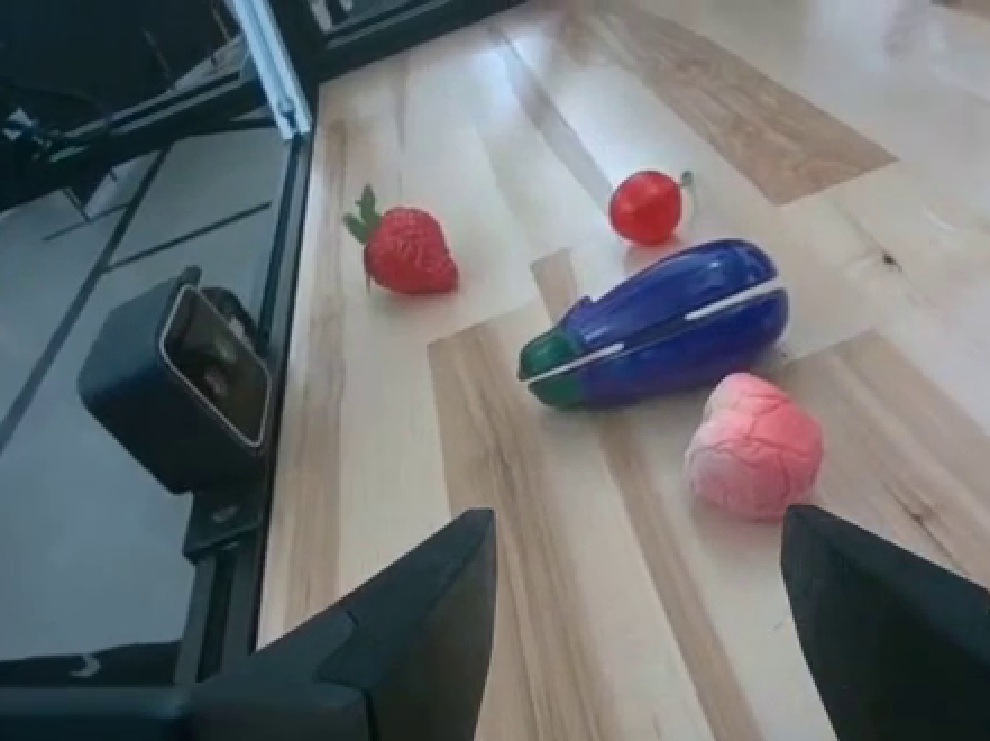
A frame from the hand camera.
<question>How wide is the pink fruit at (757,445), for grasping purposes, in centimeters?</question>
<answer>2.5 cm</answer>
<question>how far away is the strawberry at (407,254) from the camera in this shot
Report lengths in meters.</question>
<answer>0.266 m</answer>
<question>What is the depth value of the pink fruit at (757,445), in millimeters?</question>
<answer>151 mm</answer>
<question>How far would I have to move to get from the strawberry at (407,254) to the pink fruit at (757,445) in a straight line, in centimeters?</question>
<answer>16.4 cm</answer>
